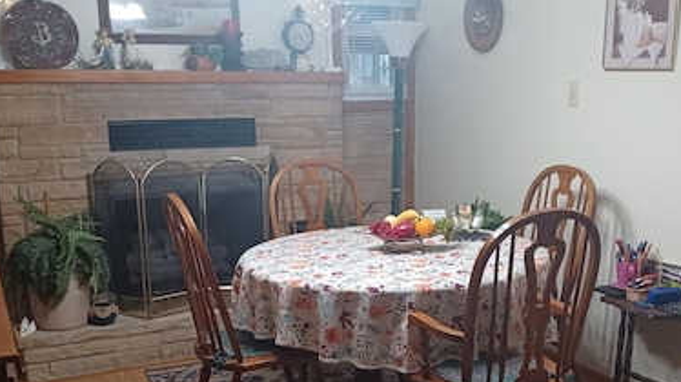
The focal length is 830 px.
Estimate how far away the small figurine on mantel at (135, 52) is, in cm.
405.1
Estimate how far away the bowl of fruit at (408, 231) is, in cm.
295.9
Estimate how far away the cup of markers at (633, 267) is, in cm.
324.2
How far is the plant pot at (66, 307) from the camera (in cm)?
379.1
